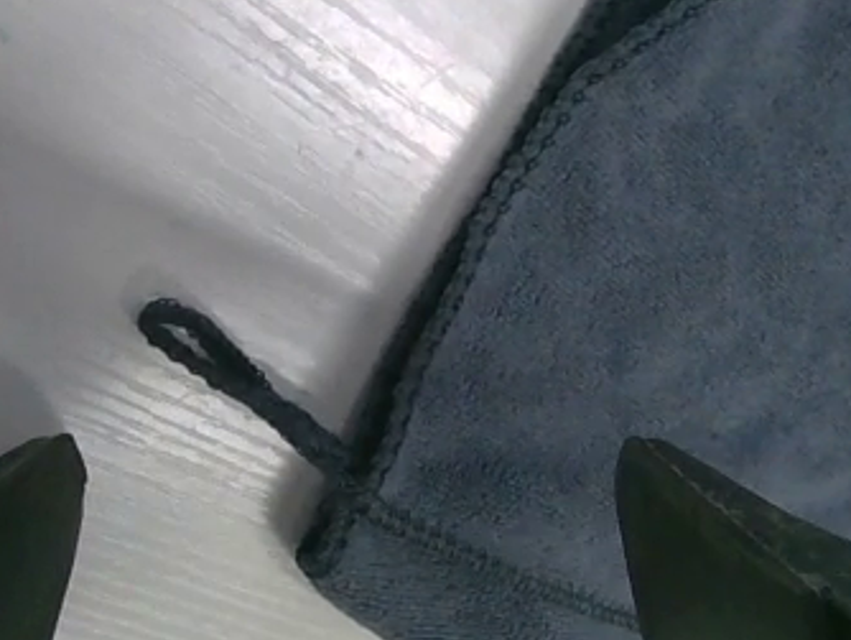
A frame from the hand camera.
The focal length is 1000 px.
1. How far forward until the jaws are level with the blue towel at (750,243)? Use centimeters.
Measured along the approach axis, the fingertips are short of the blue towel by 5.8cm.
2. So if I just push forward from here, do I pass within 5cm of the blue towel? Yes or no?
no
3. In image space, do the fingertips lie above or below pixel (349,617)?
The fingertips appear above pixel (349,617) in the picture.
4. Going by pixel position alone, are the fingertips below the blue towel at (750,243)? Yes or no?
Yes.
